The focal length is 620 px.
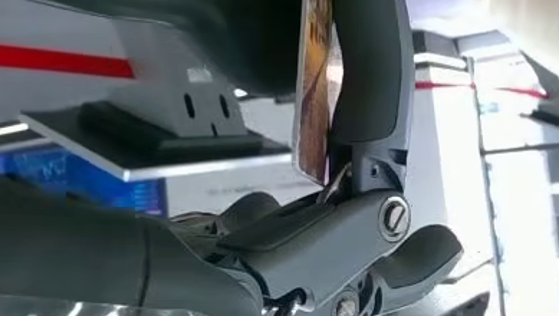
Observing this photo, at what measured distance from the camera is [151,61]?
1.192 meters

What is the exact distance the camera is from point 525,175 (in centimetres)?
610.5

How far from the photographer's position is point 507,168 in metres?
6.202

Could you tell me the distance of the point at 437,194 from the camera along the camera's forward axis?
5525 mm
